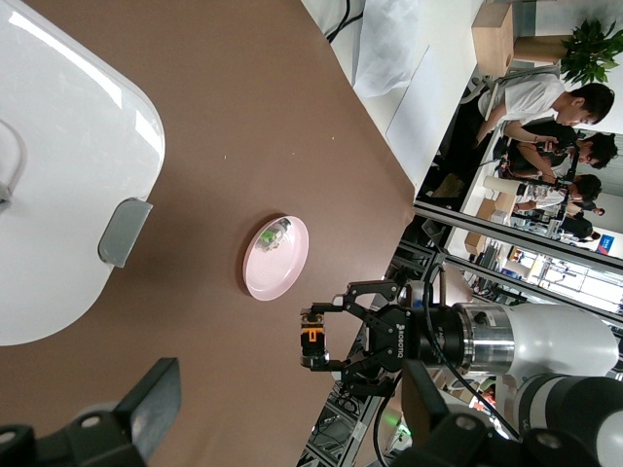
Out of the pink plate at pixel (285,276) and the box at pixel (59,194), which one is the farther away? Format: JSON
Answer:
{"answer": "pink plate"}
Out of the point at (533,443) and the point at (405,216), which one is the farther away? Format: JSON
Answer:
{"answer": "point at (405,216)"}
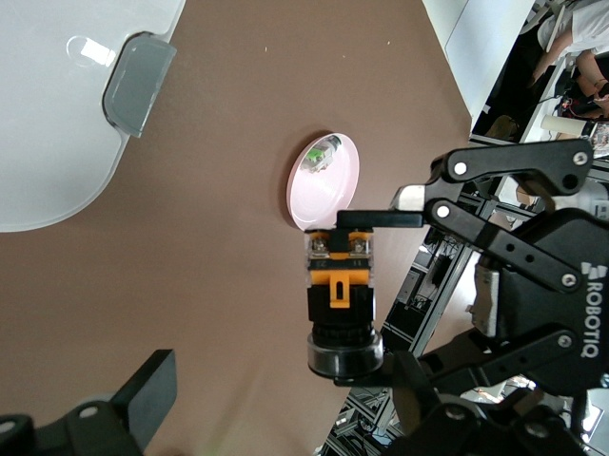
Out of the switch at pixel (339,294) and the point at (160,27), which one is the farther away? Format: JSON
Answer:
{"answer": "point at (160,27)"}
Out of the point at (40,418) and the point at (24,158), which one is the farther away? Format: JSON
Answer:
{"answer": "point at (40,418)"}
